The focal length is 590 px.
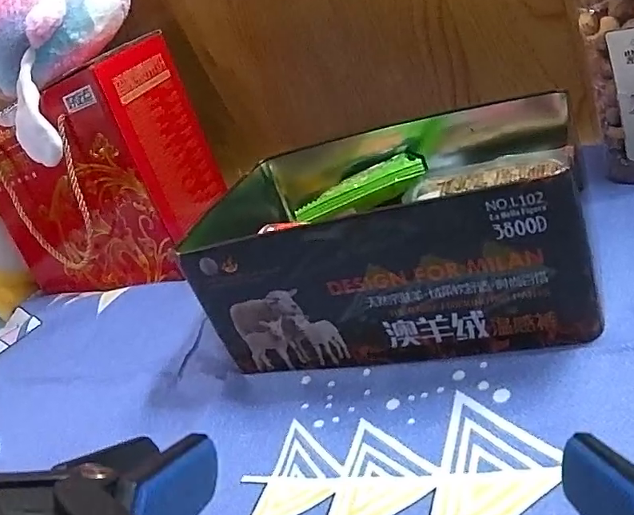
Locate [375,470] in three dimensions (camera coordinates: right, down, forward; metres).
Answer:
(0.024, 0.091, 0.242)

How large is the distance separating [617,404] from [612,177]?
20.9 centimetres

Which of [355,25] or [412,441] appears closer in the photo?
[412,441]

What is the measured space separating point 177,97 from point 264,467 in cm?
35.3

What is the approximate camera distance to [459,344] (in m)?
0.275

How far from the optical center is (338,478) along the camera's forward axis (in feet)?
0.807

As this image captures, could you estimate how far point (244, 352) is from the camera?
0.329 m

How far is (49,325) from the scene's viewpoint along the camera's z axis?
516mm

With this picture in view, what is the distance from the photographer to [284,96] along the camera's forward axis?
0.530m

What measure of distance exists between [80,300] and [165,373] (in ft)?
0.665

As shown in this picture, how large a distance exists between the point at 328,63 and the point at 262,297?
0.273m

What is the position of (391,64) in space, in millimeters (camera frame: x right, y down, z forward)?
(60, -163, 481)

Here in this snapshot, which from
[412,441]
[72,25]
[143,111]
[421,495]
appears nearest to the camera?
[421,495]

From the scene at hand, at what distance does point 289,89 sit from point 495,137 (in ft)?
0.774

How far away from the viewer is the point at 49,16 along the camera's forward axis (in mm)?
388

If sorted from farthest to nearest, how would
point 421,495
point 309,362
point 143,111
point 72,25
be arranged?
point 143,111 > point 72,25 > point 309,362 > point 421,495

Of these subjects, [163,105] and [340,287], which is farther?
[163,105]

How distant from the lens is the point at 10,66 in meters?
0.411

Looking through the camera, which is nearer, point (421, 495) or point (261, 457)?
point (421, 495)

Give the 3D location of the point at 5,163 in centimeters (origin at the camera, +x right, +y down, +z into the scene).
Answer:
(-29.7, -9.2, 50.6)

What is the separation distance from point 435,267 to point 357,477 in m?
0.098

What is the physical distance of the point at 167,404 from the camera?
1.131ft

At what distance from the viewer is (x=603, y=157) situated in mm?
402
